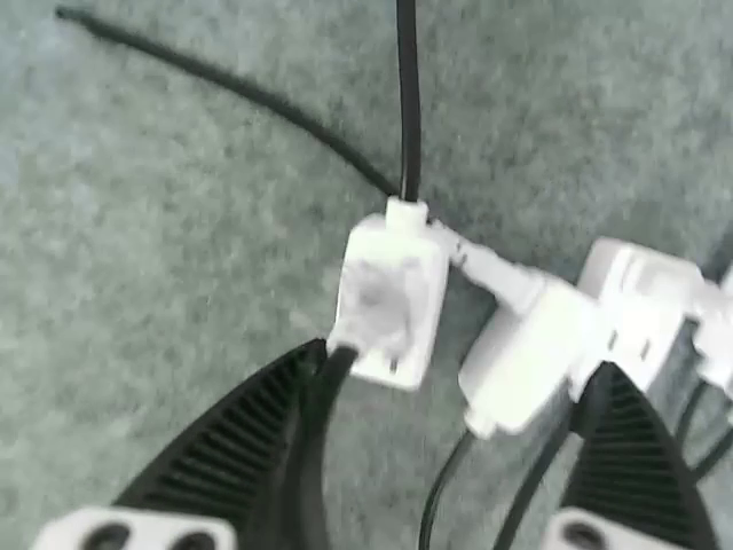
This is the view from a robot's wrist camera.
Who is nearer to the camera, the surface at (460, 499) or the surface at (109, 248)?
The nearer one is the surface at (109, 248).
